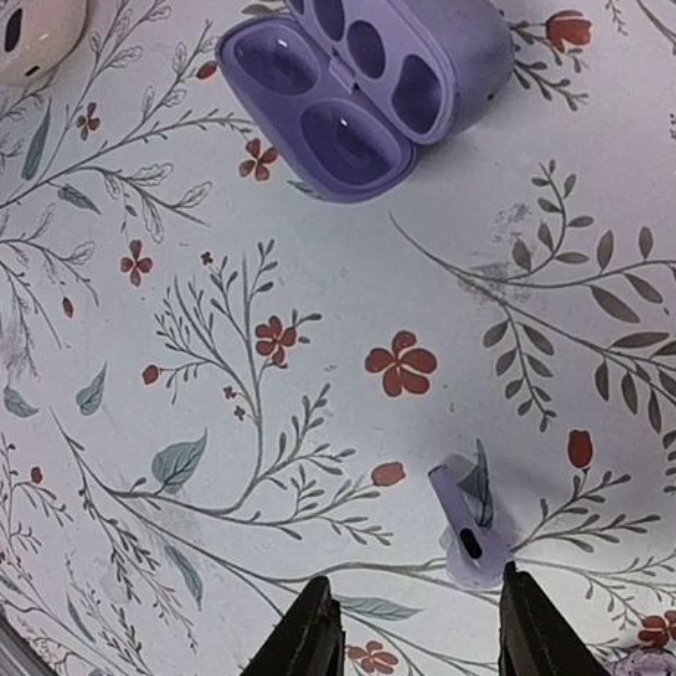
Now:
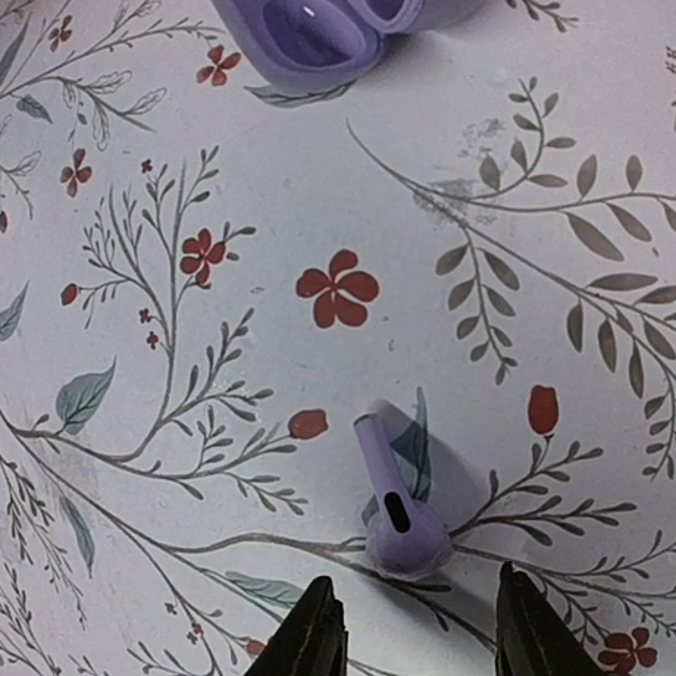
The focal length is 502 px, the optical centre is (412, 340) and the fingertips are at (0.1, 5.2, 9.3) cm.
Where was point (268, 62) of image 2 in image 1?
[316, 183]
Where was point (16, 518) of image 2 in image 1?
[121, 565]
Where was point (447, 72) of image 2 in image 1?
[475, 161]
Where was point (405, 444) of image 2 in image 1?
[470, 483]
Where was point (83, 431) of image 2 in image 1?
[181, 490]
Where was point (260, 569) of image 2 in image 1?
[357, 590]
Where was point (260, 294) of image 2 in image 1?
[334, 371]
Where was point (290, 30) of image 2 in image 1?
[329, 142]
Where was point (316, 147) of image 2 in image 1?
[366, 239]
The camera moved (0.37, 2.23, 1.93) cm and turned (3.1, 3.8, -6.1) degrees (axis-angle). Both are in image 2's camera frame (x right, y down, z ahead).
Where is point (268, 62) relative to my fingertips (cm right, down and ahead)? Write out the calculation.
In image 1: (316, 183)
Lens distortion: too large to triangulate
Estimated depth: about 8.1 cm
Right of the camera: about -2.7 cm
Down from the camera: about -5.2 cm
Offset = (right, down, depth) - fingertips = (-2.7, -5.2, 8.1) - (0.1, 5.2, 9.3) = (-2.8, -10.4, -1.2) cm
Between the fingers? no
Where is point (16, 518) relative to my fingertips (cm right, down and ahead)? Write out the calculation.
In image 1: (121, 565)
Lens distortion: large, but it has little effect on this depth
With the camera's turn undone = (121, 565) rotated by (-3.1, -3.8, 6.1) degrees = (41, 573)
Disparity in y = 573 - 518 = 55 px
Pixels from centre = 573 - 340 = 233 px
Depth = (focal length * move down - pixels from centre * move ahead) / disparity = (502 * 2.23 - 233 * 1.93) / 55 = (1119.46 - 449.69) / 55 = 669.77 / 55 = 12.2 cm
Right of the camera: about -13.0 cm
Down from the camera: about 5.8 cm
Offset = (right, down, depth) - fingertips = (-13.0, 5.8, 12.2) - (0.1, 5.2, 9.3) = (-13.1, 0.6, 2.9) cm
Between the fingers? no
